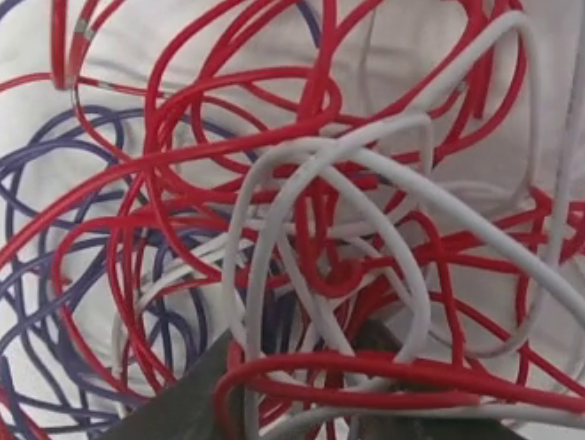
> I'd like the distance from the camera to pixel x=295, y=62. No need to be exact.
About 15 cm.
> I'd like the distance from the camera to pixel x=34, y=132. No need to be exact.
About 17 cm.
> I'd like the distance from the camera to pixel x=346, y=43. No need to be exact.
About 14 cm.
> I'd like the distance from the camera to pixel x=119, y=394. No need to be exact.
About 17 cm.
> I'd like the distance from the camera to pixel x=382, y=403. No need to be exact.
About 10 cm.
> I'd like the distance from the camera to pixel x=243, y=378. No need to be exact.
About 11 cm.
